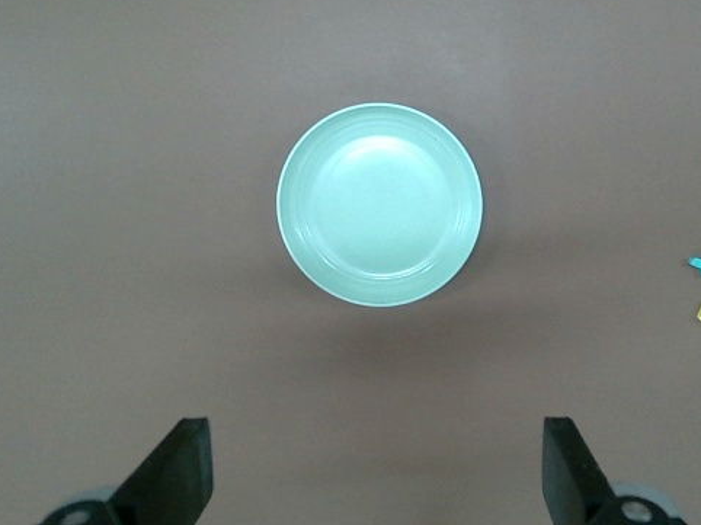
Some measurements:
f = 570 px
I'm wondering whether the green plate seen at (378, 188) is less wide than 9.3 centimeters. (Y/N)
N.

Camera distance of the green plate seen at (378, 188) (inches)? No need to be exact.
About 22 inches.

